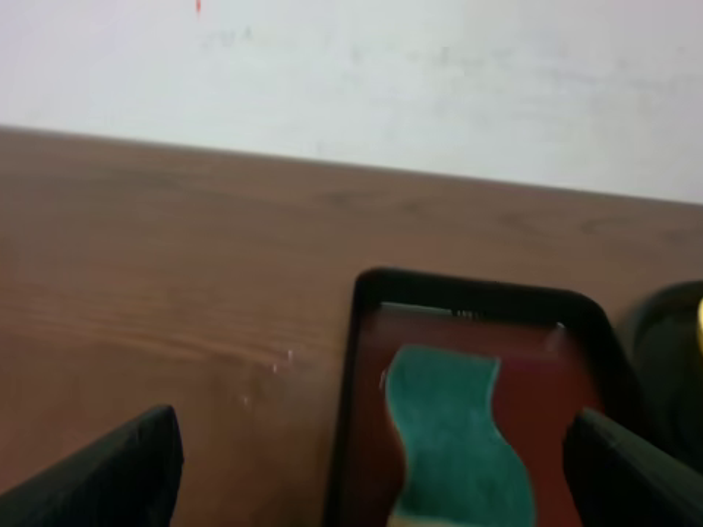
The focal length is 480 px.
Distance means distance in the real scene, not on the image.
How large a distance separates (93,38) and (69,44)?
3.0 cm

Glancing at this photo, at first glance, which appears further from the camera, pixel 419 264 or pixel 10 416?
pixel 419 264

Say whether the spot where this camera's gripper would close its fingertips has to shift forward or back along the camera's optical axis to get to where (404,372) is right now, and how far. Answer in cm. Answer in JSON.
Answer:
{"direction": "forward", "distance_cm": 20.1}

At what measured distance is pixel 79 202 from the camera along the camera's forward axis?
0.489m

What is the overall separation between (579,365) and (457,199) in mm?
269

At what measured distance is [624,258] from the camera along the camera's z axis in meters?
0.481

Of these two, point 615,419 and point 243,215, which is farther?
point 243,215

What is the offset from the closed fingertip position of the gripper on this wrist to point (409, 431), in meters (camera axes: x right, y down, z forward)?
(0.029, 0.060, 0.170)

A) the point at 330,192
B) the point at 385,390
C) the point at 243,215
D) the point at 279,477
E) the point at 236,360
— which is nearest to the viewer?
the point at 279,477

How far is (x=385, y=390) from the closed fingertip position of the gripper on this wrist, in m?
0.200

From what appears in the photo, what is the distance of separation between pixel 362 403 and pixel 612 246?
0.355 m

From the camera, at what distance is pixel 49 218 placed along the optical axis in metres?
0.462

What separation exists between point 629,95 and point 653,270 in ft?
0.707

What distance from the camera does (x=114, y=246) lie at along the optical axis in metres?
0.432

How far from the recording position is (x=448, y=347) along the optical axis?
13.84 inches

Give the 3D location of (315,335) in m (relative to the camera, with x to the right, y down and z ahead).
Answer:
(-0.026, 0.054, 0.359)

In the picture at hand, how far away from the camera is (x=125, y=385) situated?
1.017 feet

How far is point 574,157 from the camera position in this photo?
1.919 ft

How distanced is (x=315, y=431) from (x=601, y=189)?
51.2 centimetres

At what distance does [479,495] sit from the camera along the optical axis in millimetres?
231

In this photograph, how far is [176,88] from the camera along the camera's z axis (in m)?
0.574

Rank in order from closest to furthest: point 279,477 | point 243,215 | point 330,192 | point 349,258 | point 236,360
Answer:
point 279,477 < point 236,360 < point 349,258 < point 243,215 < point 330,192

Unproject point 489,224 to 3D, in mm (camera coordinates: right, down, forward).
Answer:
(153, -43, 518)

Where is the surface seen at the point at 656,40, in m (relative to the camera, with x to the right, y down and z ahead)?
(0.336, -0.246, 0.503)

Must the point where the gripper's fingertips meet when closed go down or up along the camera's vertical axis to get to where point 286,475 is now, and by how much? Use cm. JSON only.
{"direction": "down", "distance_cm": 8.5}

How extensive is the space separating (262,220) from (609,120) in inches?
16.78

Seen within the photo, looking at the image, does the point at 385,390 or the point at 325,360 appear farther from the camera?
the point at 325,360
